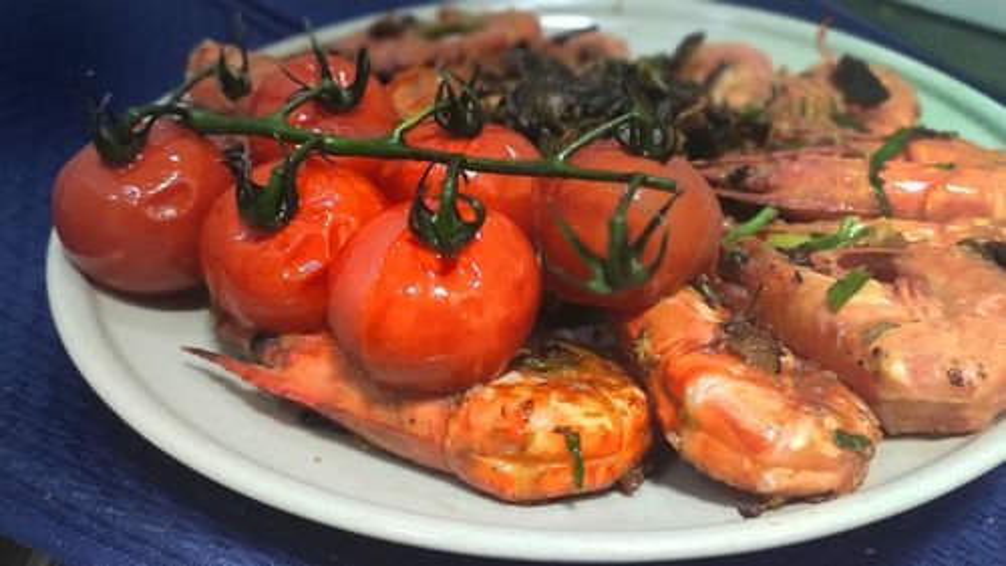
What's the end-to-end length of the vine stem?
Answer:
About 9.4 cm
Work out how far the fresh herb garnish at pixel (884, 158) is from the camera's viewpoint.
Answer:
About 32.9 cm
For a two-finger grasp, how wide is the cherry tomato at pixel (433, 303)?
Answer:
About 3.4 cm
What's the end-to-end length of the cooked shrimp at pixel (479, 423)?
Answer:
About 7.7 cm
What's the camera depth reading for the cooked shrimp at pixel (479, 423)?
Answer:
About 27.9 cm
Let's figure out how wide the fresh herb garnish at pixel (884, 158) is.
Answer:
About 0.3 cm
